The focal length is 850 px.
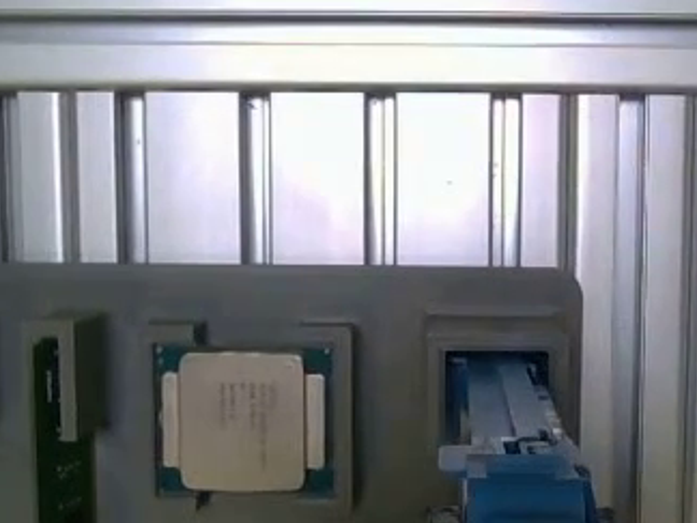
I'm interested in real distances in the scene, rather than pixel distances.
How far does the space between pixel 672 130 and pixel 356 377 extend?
0.417ft

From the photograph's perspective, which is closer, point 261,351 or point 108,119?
point 261,351

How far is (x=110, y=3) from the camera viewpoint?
0.28 m

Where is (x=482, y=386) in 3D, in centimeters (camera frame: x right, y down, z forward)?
(3.2, 2.9, 19.6)

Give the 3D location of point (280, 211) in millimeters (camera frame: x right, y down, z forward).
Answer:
(-21, -16, 274)

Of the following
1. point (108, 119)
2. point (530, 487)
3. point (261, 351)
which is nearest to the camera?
point (530, 487)

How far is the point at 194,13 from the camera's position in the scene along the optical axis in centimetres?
27.4

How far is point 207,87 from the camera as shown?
0.27m

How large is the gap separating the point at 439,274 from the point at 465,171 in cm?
3.4

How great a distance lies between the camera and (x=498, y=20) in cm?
26.4

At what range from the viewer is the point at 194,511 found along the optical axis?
275 mm

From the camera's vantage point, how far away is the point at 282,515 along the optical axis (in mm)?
272

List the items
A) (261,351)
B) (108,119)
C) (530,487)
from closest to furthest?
(530,487)
(261,351)
(108,119)

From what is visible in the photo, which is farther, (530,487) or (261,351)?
(261,351)

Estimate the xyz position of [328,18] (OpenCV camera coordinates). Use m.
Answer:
(-0.006, -0.076, 0.270)

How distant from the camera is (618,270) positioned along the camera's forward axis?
0.862 ft

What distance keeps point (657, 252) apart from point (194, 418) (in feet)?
0.50

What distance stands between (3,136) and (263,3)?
0.09m

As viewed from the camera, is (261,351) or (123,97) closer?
(261,351)

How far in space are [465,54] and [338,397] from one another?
0.371 ft

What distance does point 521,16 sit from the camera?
262 millimetres

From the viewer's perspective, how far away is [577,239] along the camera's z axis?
264mm

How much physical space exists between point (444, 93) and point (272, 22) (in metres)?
0.06
